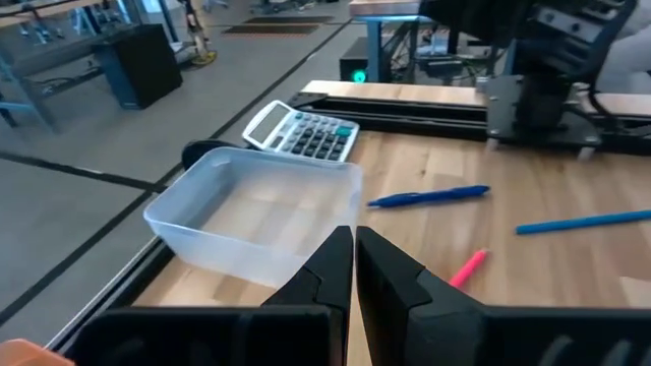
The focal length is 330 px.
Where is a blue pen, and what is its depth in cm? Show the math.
Location: (399, 199)
Opposite edges: (367, 203), (488, 189)
Size in pixels = √((488 − 367)² + (203 − 189)²) = 122 px
Real size ≈ 13.5 cm
Depth = focal length × real size / size in pixels = 330 × 13.5 / 122 = 36.5 cm
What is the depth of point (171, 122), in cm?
260.0
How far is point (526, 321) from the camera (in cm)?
3.5
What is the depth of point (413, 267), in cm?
7.4
